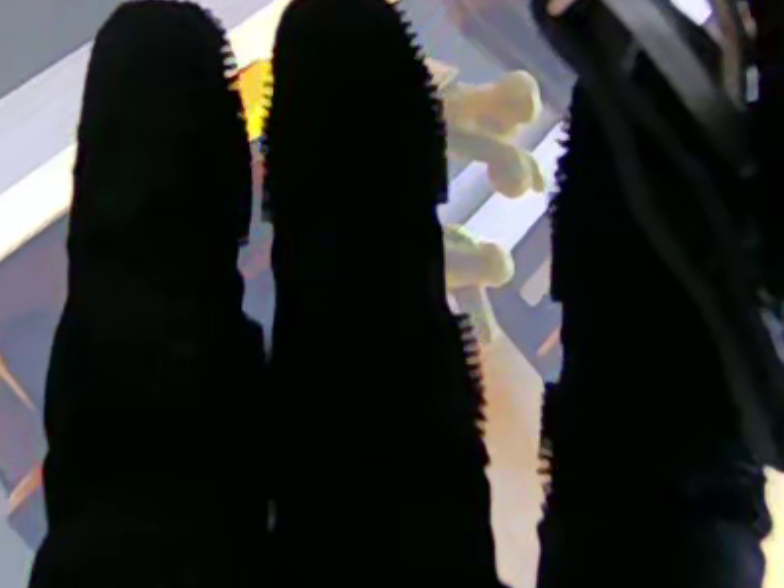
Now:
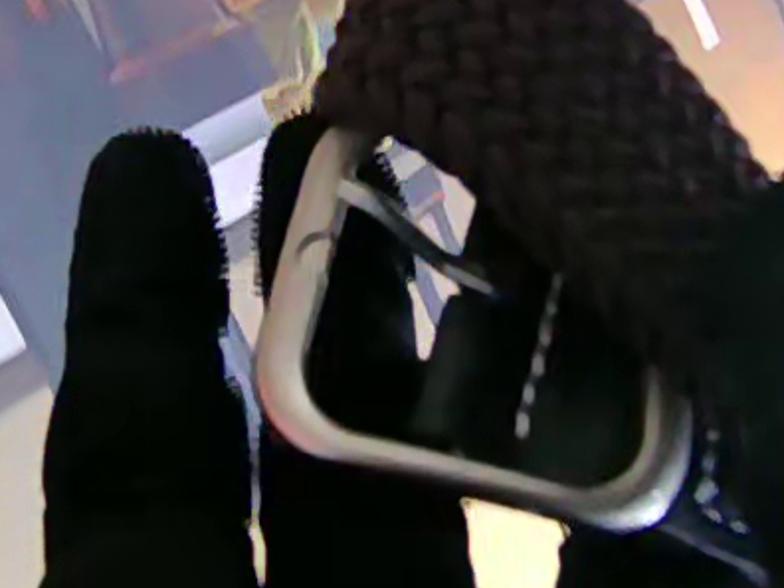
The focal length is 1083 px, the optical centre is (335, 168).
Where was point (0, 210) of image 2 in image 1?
hidden
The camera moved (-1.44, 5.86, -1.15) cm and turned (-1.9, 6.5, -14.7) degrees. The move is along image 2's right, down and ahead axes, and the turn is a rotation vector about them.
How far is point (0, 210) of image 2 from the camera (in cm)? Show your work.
Match in image 1: hidden, so can't triangulate
Depth ≈ 41.2 cm
